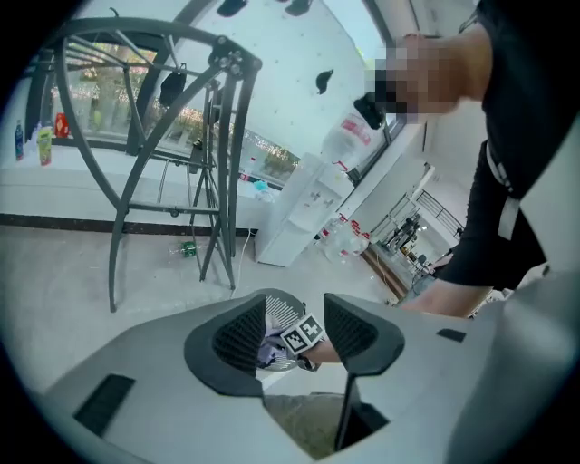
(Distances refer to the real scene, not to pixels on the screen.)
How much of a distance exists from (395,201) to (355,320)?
2.355 metres

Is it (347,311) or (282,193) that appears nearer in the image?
(347,311)

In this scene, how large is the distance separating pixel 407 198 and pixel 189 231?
282.4 centimetres

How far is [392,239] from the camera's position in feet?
13.038

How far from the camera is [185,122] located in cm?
61.7

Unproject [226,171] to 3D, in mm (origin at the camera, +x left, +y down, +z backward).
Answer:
(156, -136, -286)

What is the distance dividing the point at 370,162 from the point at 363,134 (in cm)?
169.3

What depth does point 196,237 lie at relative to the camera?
33.33 inches

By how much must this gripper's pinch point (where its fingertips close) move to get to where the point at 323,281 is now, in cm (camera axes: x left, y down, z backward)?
(-30.9, 47.2, -121.6)

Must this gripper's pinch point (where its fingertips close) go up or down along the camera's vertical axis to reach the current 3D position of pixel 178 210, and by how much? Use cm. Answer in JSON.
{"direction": "up", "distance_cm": 10.3}

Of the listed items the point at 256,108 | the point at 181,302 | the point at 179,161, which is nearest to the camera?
the point at 179,161

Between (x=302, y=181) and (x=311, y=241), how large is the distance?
768 mm

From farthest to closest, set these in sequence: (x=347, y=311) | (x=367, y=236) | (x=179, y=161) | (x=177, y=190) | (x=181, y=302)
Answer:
(x=367, y=236) > (x=177, y=190) > (x=181, y=302) > (x=179, y=161) > (x=347, y=311)

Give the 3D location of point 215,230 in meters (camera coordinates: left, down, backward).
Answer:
(0.260, 0.002, -0.423)

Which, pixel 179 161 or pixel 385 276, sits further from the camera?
pixel 385 276

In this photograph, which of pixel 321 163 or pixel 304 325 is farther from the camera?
pixel 321 163

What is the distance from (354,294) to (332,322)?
1677mm

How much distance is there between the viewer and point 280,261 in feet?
3.583

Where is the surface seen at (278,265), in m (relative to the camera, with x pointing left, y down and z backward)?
(0.118, 0.294, -1.117)

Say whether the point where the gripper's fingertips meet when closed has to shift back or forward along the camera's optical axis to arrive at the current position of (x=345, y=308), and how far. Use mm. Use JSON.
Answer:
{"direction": "back", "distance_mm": 38}

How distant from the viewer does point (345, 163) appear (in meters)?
0.735

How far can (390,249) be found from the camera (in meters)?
3.829

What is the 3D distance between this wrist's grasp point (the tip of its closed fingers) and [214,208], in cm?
36.5

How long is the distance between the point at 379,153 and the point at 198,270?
2.745m

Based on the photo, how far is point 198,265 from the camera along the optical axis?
71.7 centimetres

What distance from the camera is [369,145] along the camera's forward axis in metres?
0.692

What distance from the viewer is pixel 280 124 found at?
97.1 cm
